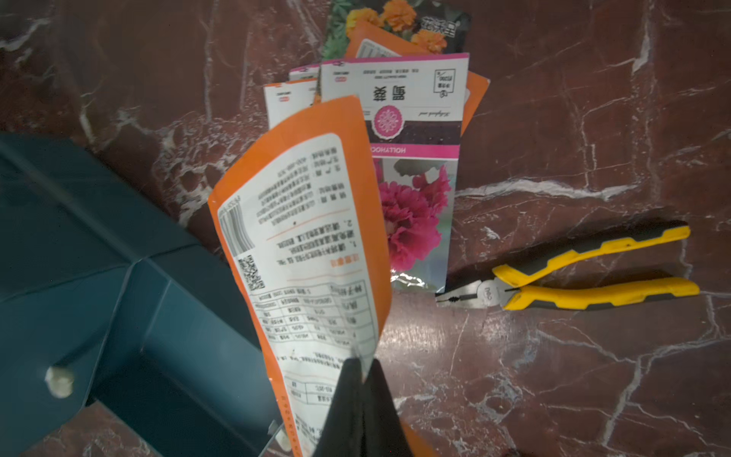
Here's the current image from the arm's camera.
Q: What distance separates point (198,318) from the camera?
A: 30.7 centimeters
Q: What distance separates point (548,190) from the camera?
A: 20.3 centimeters
Q: What distance separates the seed bag at (309,238) from the camera?
A: 8.6 centimeters
Q: What distance separates point (416,33) from the camera?
A: 20.1 centimeters
Q: What distance separates point (121,71) from the camera?
A: 28.3 centimeters
Q: What distance separates point (64,208) from the camera?
A: 21.9 centimeters
